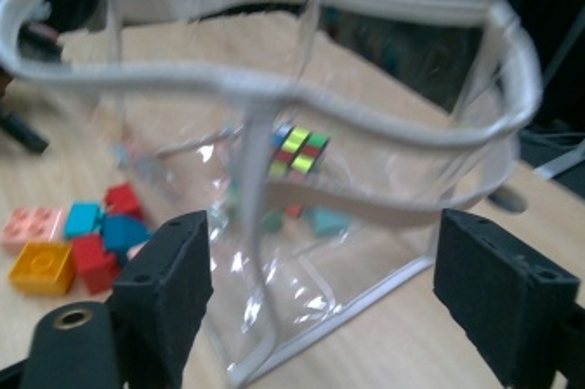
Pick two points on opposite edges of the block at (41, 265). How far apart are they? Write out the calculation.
True size: about 3.7 cm
Endpoints: (41, 243), (41, 294)
Size in the image = 294 - 243 = 51 px
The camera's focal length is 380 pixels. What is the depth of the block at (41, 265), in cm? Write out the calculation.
Distance from the camera = focal length * true size / size in the image = 380 * 3.7 / 51 = 27.6 cm
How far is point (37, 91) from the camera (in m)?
0.443
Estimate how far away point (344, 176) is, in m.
0.405
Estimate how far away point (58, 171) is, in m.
0.355
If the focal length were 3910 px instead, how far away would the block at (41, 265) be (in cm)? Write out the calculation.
Distance from the camera = focal length * true size / size in the image = 3910 * 3.7 / 51 = 283.7 cm
